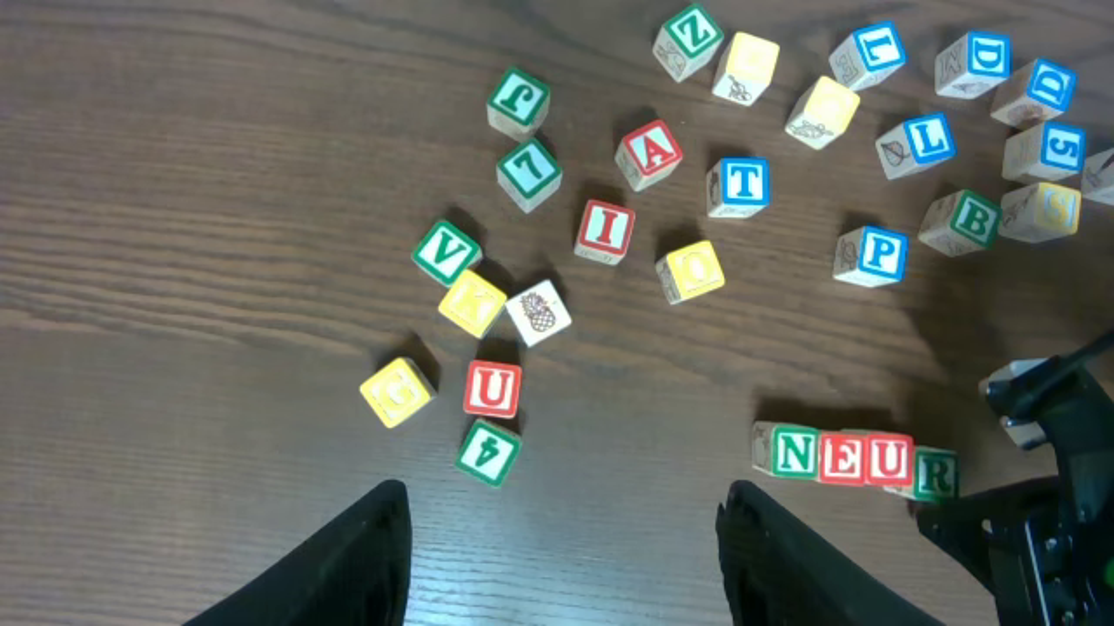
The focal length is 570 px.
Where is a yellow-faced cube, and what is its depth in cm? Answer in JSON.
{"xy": [474, 301], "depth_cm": 33.2}
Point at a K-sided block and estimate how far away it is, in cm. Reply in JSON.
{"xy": [1034, 94], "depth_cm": 37.4}
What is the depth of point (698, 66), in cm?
37.7
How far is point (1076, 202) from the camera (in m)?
0.37
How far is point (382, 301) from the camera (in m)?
0.36
